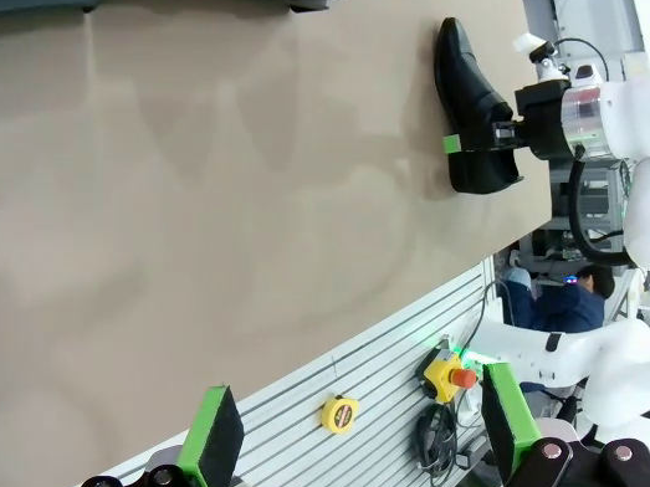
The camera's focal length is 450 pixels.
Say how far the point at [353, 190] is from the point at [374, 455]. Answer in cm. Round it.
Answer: 53 cm
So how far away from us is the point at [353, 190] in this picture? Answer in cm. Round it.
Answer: 53 cm
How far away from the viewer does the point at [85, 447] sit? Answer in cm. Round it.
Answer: 32 cm
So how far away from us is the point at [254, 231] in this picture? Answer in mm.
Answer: 440 mm
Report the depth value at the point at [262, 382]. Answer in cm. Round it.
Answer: 45 cm
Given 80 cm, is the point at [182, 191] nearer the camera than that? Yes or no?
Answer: yes
